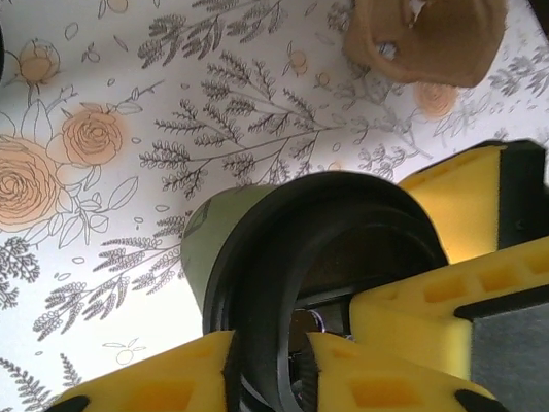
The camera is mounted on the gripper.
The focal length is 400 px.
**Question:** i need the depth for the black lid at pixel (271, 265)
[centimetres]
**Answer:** 11.7

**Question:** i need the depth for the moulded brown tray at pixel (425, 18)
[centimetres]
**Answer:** 25.6

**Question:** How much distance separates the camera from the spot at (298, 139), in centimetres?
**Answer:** 23.8

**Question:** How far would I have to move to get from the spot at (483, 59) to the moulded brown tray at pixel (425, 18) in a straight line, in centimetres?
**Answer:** 4.9

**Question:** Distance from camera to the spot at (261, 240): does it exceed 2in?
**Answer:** Yes

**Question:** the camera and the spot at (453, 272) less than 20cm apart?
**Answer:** Yes

